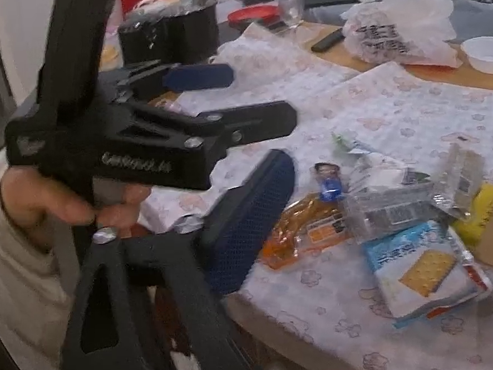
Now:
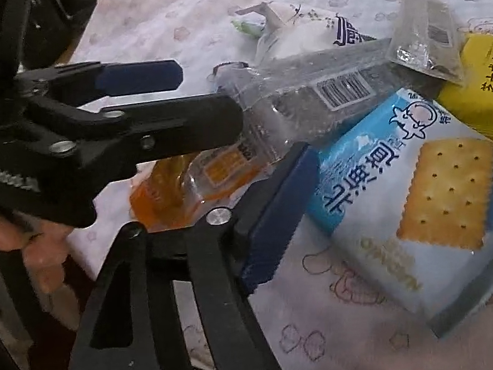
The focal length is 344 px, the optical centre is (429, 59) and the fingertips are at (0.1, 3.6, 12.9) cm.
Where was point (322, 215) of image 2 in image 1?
[373, 263]
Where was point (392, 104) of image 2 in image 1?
[422, 226]
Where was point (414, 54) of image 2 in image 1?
[445, 198]
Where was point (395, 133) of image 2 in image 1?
[418, 241]
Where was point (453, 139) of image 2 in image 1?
[440, 251]
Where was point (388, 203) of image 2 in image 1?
[401, 268]
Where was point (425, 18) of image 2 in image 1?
[459, 171]
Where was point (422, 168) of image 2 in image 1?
[421, 259]
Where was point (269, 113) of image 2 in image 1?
[361, 220]
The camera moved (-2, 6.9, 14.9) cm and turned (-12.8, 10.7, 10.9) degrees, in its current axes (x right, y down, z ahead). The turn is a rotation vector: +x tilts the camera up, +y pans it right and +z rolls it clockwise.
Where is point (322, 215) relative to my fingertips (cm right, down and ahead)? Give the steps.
Same point in image 1: (373, 263)
Lens distortion: too large to triangulate
Depth by eye ≈ 11.3 cm
Right of the camera ≈ -4.0 cm
Down from the camera ≈ 5.8 cm
Offset = (right, down, depth) − fingertips = (-4.0, 5.8, 11.3) − (0.1, 3.6, 12.9) = (-4.1, 2.2, -1.6) cm
Between the fingers? maybe
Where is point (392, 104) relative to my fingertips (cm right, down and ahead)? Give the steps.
Same point in image 1: (422, 226)
Lens distortion: too large to triangulate
Depth by eye ≈ 14.0 cm
Right of the camera = (x − centre x) × depth ÷ focal length = (392 − 429) × 14.0 ÷ 344 = -1.5 cm
Down from the camera = (y − centre y) × depth ÷ focal length = (104 − 59) × 14.0 ÷ 344 = 1.8 cm
Offset = (right, down, depth) − fingertips = (-1.5, 1.8, 14.0) − (0.1, 3.6, 12.9) = (-1.6, -1.8, 1.1) cm
Between the fingers? no
